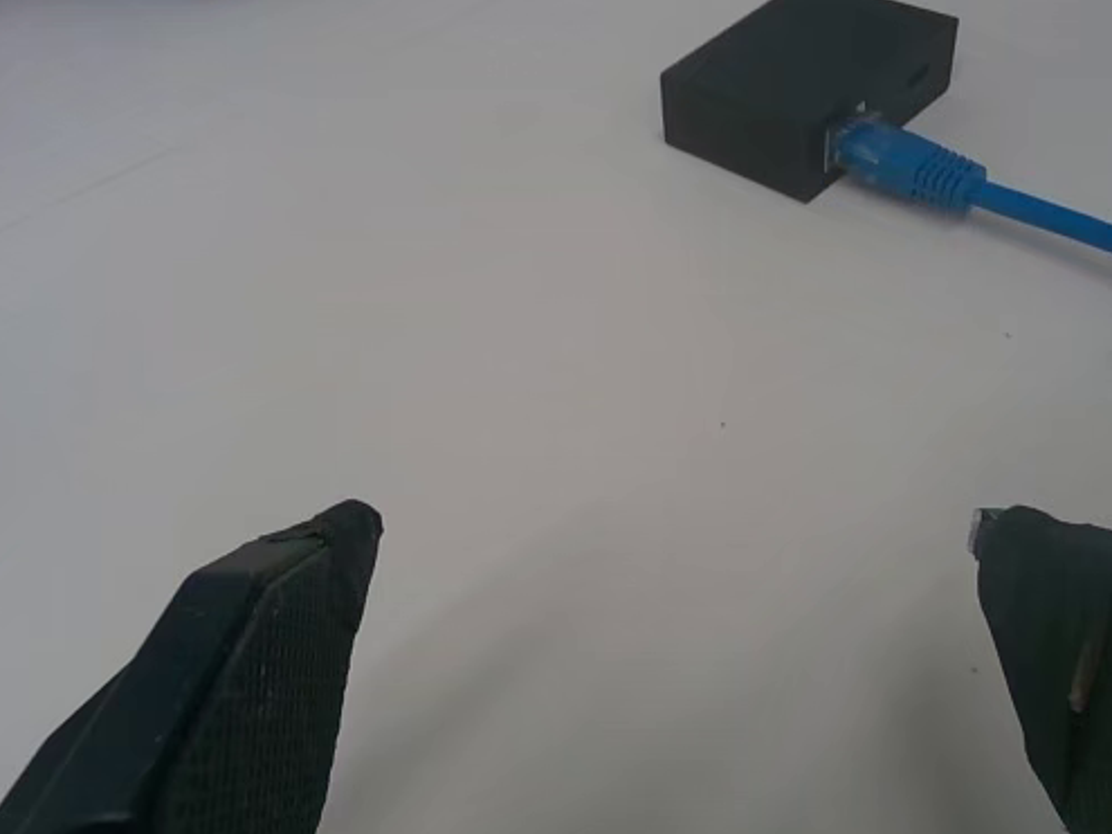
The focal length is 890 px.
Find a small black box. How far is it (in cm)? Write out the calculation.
Pixel: (825, 55)
Endpoints: (708, 159), (901, 5)
Apparent size = √((901 - 708)² + (159 - 5)²) = 247 px
Physical size ≈ 6.0 cm
Depth = focal length × physical size / apparent size = 890 × 6.0 / 247 = 21.6 cm
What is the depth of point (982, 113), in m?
0.211
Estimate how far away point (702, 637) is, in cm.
13.2
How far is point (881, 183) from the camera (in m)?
0.192
